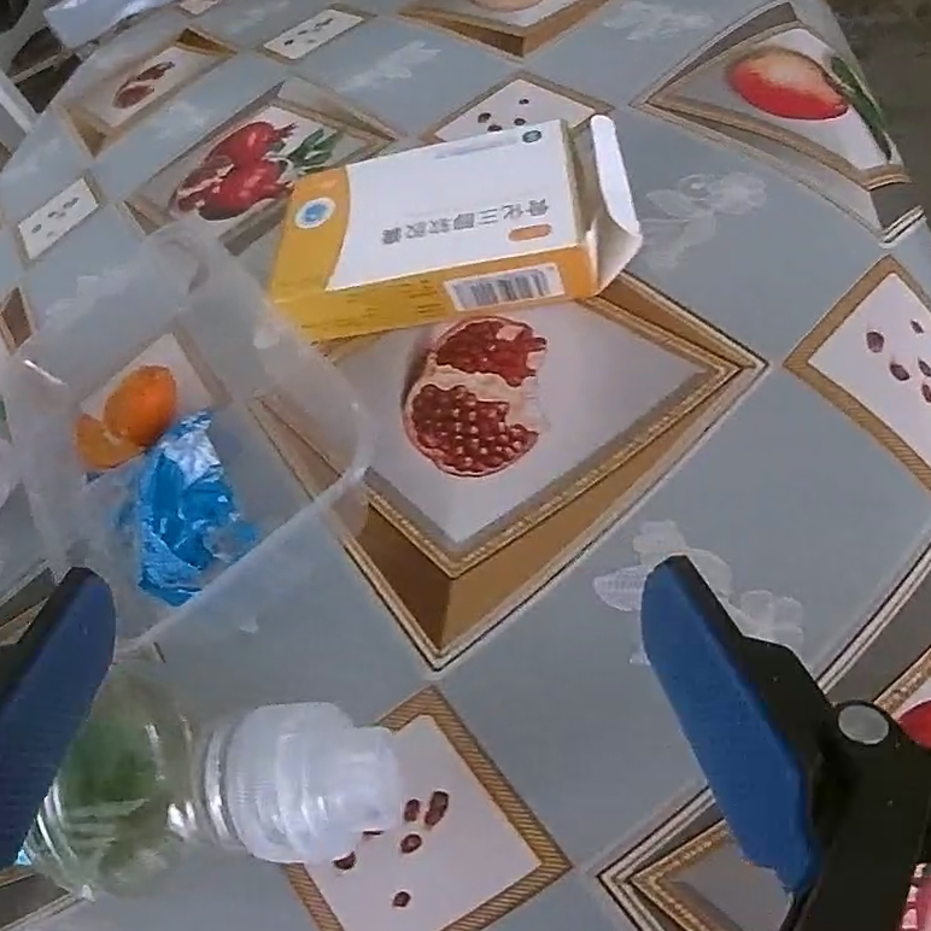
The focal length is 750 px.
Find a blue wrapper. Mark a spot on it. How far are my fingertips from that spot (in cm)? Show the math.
Where the fingertips would meet: at (378, 582), depth: about 12.9 cm
Blue wrapper: at (183, 521), depth: about 21.1 cm
Forward = object depth - fingertip depth = 21.1 - 12.9 = 8.2 cm
Right of the fingertips: about -5.6 cm
Down from the fingertips: about 0.6 cm
Total distance = sqrt(forward^2 + right^2 + down^2) = sqrt(8.2^2 + (-5.6)^2 + 0.6^2) = 9.9 cm
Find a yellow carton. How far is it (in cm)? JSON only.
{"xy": [525, 216], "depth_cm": 24.3}
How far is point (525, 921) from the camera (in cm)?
14.7
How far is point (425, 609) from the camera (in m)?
0.211
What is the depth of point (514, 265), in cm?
23.9
